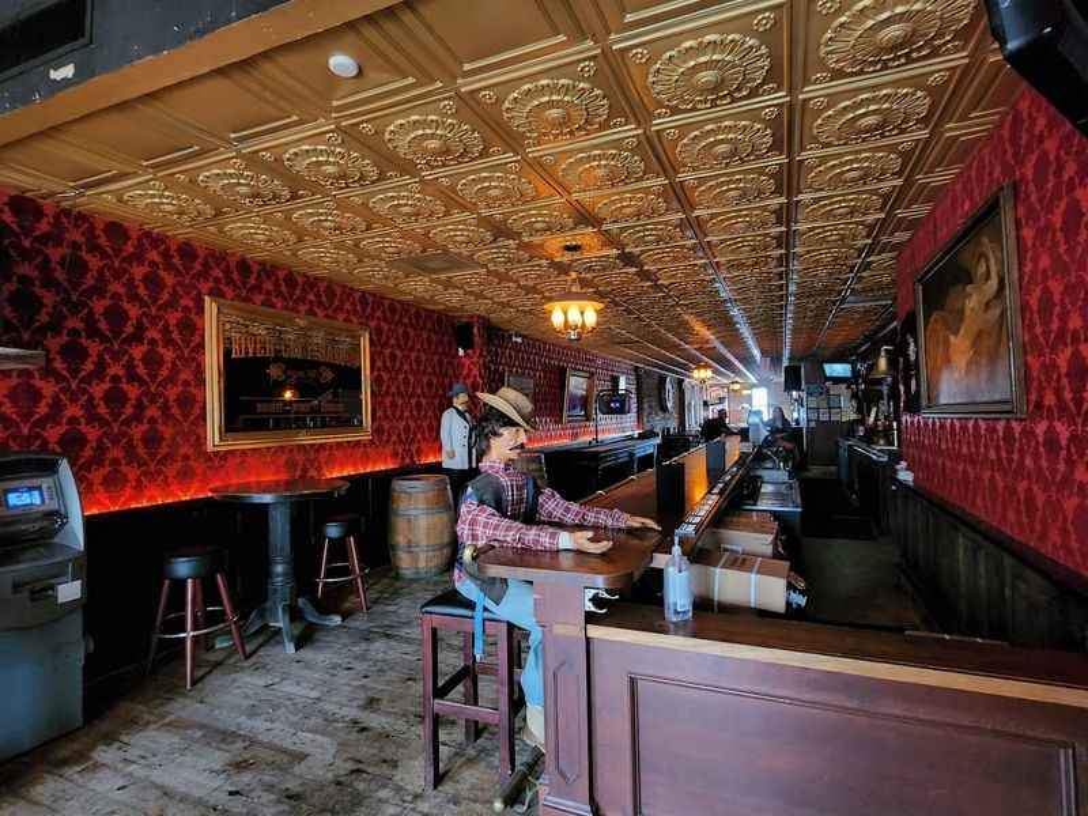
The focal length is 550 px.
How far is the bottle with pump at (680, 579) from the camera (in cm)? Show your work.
Edges: (677, 537), (677, 623)
Actual size ≈ 27.7 cm
Apparent size = 623 − 537 = 86 px
Distance from the camera = focal length × actual size / apparent size = 550 × 27.7 / 86 = 177.2 cm
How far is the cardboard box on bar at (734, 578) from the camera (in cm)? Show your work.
Edges: (691, 574), (787, 586)
Actual size ≈ 37.7 cm
Apparent size = √((787 − 691)² + (586 − 574)²) = 97 px
Distance from the camera = focal length × actual size / apparent size = 550 × 37.7 / 97 = 213.8 cm
